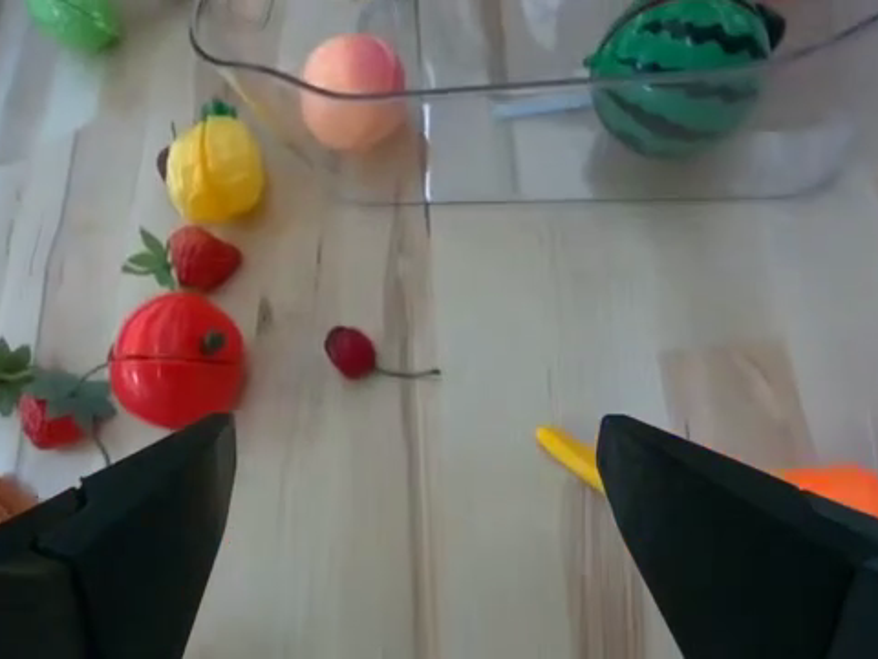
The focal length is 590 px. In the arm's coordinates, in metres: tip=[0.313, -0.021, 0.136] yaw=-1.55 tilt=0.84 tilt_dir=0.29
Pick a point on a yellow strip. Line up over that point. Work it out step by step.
Yellow strip: pixel (566, 454)
Spot straight below the gripper: (494, 533)
Error right in the image ≈ 0.030 m
Error up in the image ≈ 0.025 m
Image right, in the arm's axes = (cos(yaw), sin(yaw)) = (cos(-1.55), sin(-1.55)) = (0.021, -1.000)
Image up, in the arm's axes = (-sin(yaw), cos(yaw)) = (1.000, 0.021)
Move = error right · image right + error up · image up = 0.030 · (0.021, -1.000) + 0.025 · (1.000, 0.021) = (0.026, -0.029) m
New position = tip + move = (0.313, -0.021) + (0.026, -0.029) = (0.339, -0.050) m
Distance to move = √(0.026² + (-0.029)²) = 0.039 m
Lined up before the move (within 0.02 m)? 0.039 ≥ 0.02, so no
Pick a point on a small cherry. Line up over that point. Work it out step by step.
Small cherry: pixel (352, 354)
Spot straight below the gripper: (494, 533)
Error right in the image ≈ -0.051 m
Error up in the image ≈ 0.073 m
Image right, in the arm's axes = (cos(yaw), sin(yaw)) = (cos(-1.55), sin(-1.55)) = (0.021, -1.000)
Image up, in the arm's axes = (-sin(yaw), cos(yaw)) = (1.000, 0.021)
Move = error right · image right + error up · image up = -0.051 · (0.021, -1.000) + 0.073 · (1.000, 0.021) = (0.072, 0.053) m
New position = tip + move = (0.313, -0.021) + (0.072, 0.053) = (0.385, 0.032) m
Distance to move = √(0.072² + 0.053²) = 0.089 m
Lined up before the move (within 0.02 m)? 0.089 ≥ 0.02, so no
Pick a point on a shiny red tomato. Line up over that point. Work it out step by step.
Shiny red tomato: pixel (180, 357)
Spot straight below the gripper: (494, 533)
Error right in the image ≈ -0.117 m
Error up in the image ≈ 0.067 m
Image right, in the arm's axes = (cos(yaw), sin(yaw)) = (cos(-1.55), sin(-1.55)) = (0.021, -1.000)
Image up, in the arm's axes = (-sin(yaw), cos(yaw)) = (1.000, 0.021)
Move = error right · image right + error up · image up = -0.117 · (0.021, -1.000) + 0.067 · (1.000, 0.021) = (0.065, 0.118) m
New position = tip + move = (0.313, -0.021) + (0.065, 0.118) = (0.378, 0.097) m
Distance to move = √(0.065² + 0.118²) = 0.135 m
Lined up before the move (within 0.02 m)? 0.135 ≥ 0.02, so no
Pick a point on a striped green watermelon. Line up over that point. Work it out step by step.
Striped green watermelon: pixel (685, 72)
Spot straight below the gripper: (494, 533)
Error right in the image ≈ 0.088 m
Error up in the image ≈ 0.145 m
Image right, in the arm's axes = (cos(yaw), sin(yaw)) = (cos(-1.55), sin(-1.55)) = (0.021, -1.000)
Image up, in the arm's axes = (-sin(yaw), cos(yaw)) = (1.000, 0.021)
Move = error right · image right + error up · image up = 0.088 · (0.021, -1.000) + 0.145 · (1.000, 0.021) = (0.147, -0.085) m
New position = tip + move = (0.313, -0.021) + (0.147, -0.085) = (0.460, -0.106) m
Distance to move = √(0.147² + (-0.085)²) = 0.170 m
Lined up before the move (within 0.02 m)? 0.170 ≥ 0.02, so no
